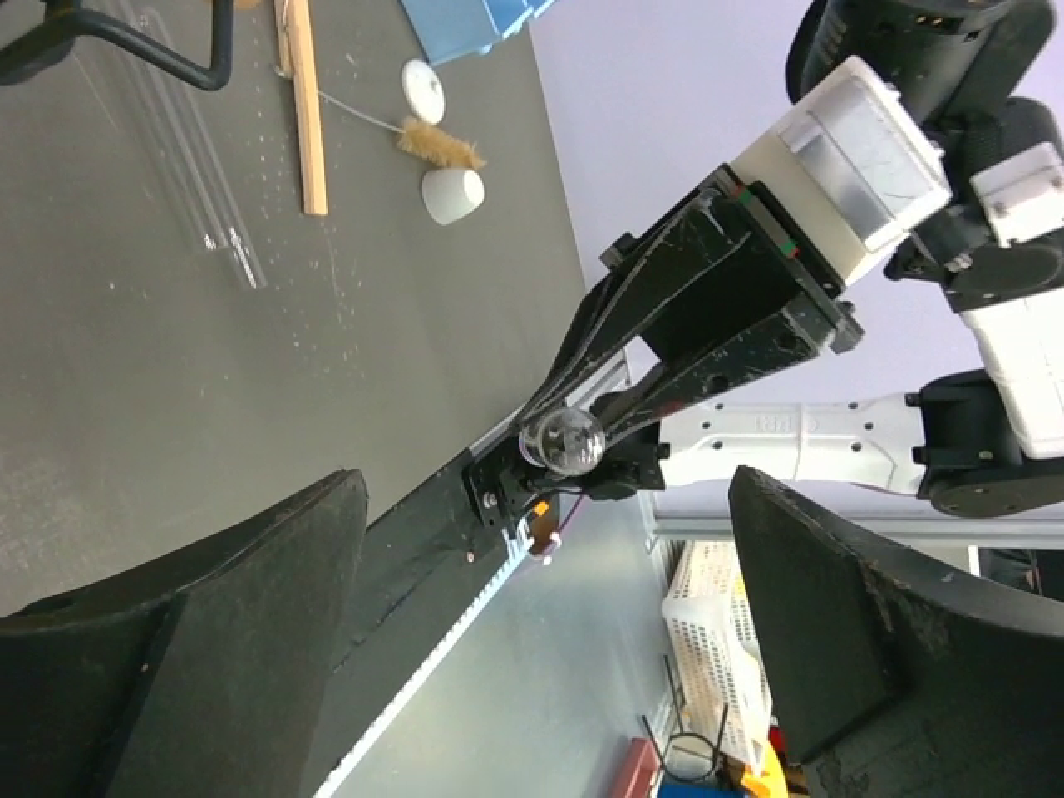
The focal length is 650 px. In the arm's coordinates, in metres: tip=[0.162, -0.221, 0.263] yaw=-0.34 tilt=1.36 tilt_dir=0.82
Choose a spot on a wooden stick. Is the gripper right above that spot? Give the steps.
Wooden stick: at (301, 42)
Spot straight below the gripper: (21, 514)
Gap right in the image ≈ 0.092 m
Gap up in the image ≈ 0.299 m
Image right, in the arm's axes = (cos(yaw), sin(yaw)) = (cos(-0.34), sin(-0.34)) = (0.943, -0.333)
Image up, in the arm's axes = (-sin(yaw), cos(yaw)) = (0.333, 0.943)
Move = gap right × image right + gap up × image up = 0.092 × (0.943, -0.333) + 0.299 × (0.333, 0.943) = (0.186, 0.251) m
Target = tip + move = (0.162, -0.221) + (0.186, 0.251) = (0.348, 0.030) m
Length of the move = √(0.186² + 0.251²) = 0.312 m
Lined up (within 0.02 m)? 0.312 ≥ 0.02, so no
